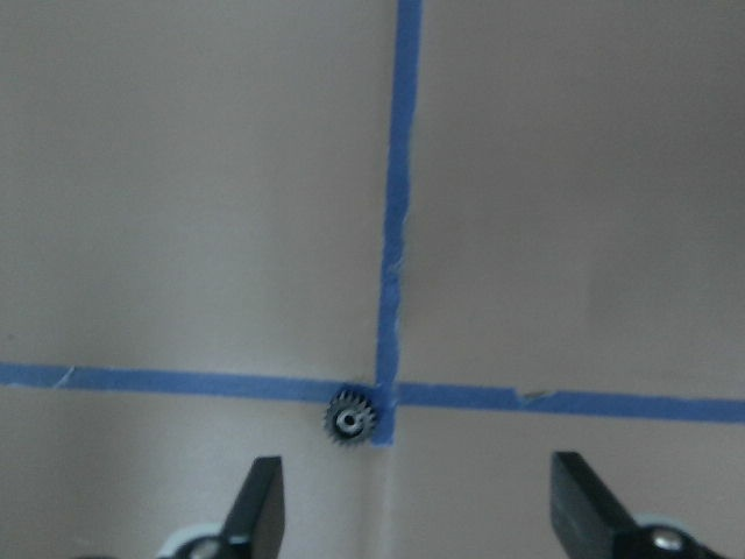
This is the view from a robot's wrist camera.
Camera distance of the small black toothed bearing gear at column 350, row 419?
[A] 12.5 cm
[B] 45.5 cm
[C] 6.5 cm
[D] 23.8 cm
D
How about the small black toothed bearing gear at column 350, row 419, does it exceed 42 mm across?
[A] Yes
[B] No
B
